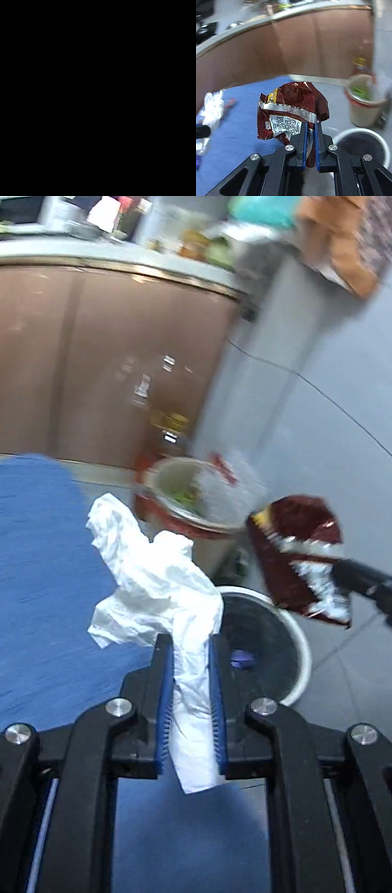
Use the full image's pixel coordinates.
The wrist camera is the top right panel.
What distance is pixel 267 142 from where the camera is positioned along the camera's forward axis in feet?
0.814

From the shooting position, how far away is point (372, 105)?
466 millimetres

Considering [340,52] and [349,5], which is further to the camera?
[340,52]

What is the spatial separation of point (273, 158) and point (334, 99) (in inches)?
37.25

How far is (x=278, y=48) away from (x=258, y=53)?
26.7 centimetres

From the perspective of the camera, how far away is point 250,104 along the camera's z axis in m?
0.388

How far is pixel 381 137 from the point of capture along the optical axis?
12.83 inches

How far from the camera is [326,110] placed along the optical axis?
0.132 meters

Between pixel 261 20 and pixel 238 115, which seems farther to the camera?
pixel 261 20

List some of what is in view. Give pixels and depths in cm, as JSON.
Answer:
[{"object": "white bin", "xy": [363, 147], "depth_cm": 41.2}, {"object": "red snack bag", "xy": [294, 104], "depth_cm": 13.7}]

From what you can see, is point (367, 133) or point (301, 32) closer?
point (367, 133)

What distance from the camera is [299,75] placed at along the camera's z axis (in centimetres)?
125.3

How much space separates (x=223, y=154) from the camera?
248 mm

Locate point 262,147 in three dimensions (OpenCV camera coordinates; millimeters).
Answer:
(-79, 116, 242)

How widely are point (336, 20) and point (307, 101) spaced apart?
840 millimetres

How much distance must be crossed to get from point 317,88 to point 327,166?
109.7 cm

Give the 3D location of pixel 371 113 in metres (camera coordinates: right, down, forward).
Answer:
(0.441, 0.090, 0.527)

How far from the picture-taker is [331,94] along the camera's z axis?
3.271 ft
